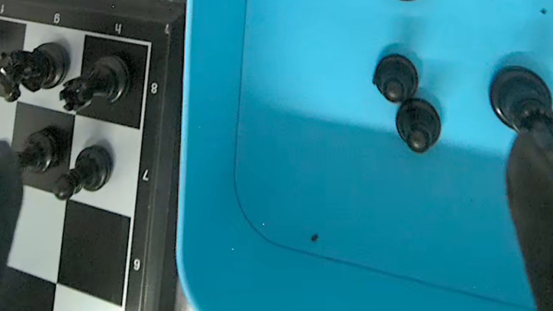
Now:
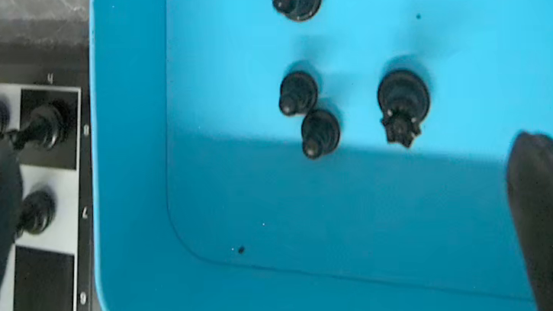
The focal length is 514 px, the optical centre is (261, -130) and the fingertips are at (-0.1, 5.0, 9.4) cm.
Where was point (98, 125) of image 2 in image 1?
[189, 86]
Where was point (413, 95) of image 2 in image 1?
[541, 97]
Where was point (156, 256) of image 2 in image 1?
[226, 232]
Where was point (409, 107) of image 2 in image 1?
[545, 110]
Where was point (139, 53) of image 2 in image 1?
[226, 13]
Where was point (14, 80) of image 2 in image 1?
[78, 25]
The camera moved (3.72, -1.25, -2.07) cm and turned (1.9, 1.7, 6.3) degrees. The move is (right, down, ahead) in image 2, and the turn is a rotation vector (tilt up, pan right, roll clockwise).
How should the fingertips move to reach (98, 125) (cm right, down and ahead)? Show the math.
Same point in image 1: (189, 86)
Lens distortion: small
Corrected for the turn = (189, 86) rotated by (-1.9, -1.7, -6.3) degrees = (198, 115)
Parallax in x = 198 - 98 = 100 px
Pixels from centre = 198 - 261 = -63 px
Depth = (focal length · move right - pixels from centre · move ahead) / parallax = (514 · 3.72 - (-63) · (-2.07)) / 100 = (1912.08 - 130.41) / 100 = 1781.67 / 100 = 17.8 cm
Right of the camera ≈ -5.6 cm
Down from the camera ≈ 8.3 cm
Offset = (right, down, depth) - fingertips = (-5.6, 8.3, 17.8) - (-0.1, 5.0, 9.4) = (-5.5, 3.3, 8.4) cm
Between the fingers? no
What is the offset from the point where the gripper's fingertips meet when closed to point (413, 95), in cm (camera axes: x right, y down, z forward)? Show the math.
Same point in image 1: (541, 97)
Lens distortion: small
Corrected for the turn = (541, 97) rotated by (-1.9, -1.7, -6.3) degrees = (549, 82)
Parallax in x = 549 - 413 = 136 px
Pixels from centre = 549 - 261 = 288 px
Depth = (focal length · move right - pixels from centre · move ahead) / parallax = (514 · 3.72 - 288 · (-2.07)) / 136 = (1912.08 - (-596.16)) / 136 = 2508.24 / 136 = 18.4 cm
Right of the camera ≈ 5.5 cm
Down from the camera ≈ 7.6 cm
Offset = (right, down, depth) - fingertips = (5.5, 7.6, 18.4) - (-0.1, 5.0, 9.4) = (5.6, 2.6, 9.0) cm
Between the fingers? no
